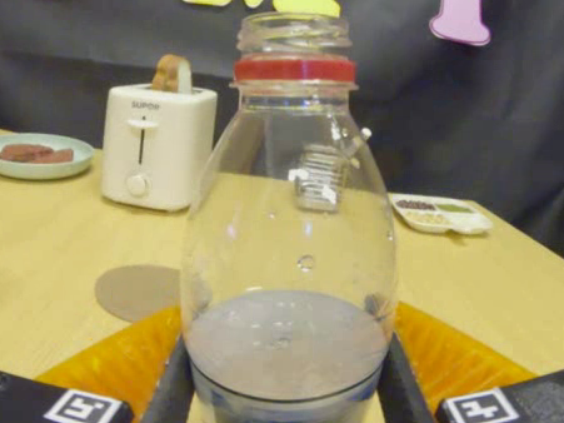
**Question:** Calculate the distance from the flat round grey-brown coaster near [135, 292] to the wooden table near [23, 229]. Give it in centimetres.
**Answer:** approximately 15.8 centimetres

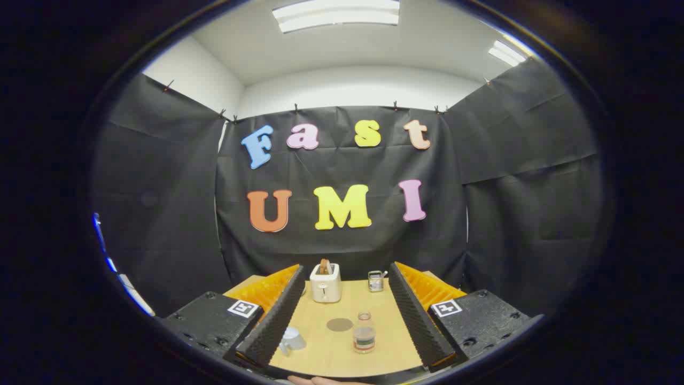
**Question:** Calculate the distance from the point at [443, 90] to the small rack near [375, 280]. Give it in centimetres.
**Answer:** approximately 210.9 centimetres

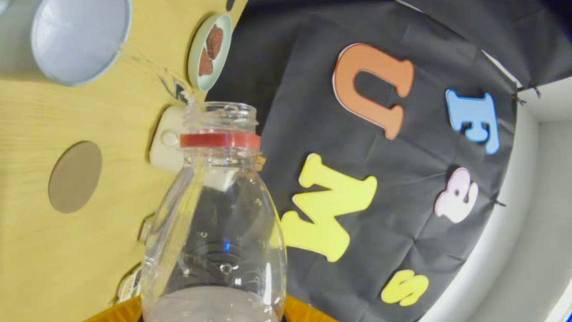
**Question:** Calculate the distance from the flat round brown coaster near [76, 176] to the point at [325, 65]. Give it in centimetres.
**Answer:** approximately 78.6 centimetres

